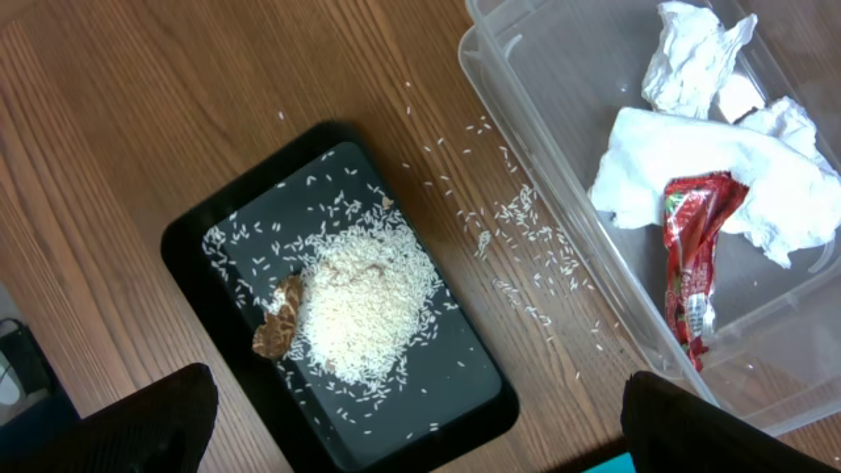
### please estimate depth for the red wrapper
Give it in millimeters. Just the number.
296

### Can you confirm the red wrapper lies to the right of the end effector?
yes

